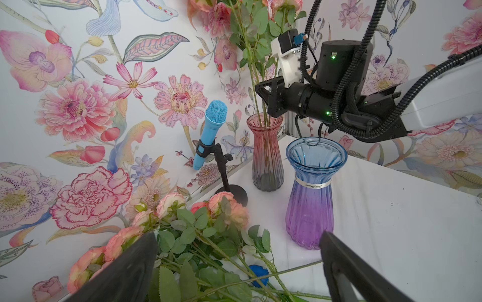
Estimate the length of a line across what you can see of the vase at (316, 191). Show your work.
Actual size: about 22.6 cm
Opposite edges: (315, 249), (317, 137)
Size in the image = sqrt((317 - 315)^2 + (249 - 137)^2) = 112 px
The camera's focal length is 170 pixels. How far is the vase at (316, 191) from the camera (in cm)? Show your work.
Distance from the camera = focal length * actual size / size in the image = 170 * 22.6 / 112 = 34.3 cm
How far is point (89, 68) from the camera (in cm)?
33.2
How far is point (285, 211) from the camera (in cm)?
46.8
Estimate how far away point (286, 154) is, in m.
0.313
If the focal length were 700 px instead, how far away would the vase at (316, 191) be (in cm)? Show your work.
Distance from the camera = focal length * actual size / size in the image = 700 * 22.6 / 112 = 141.3 cm
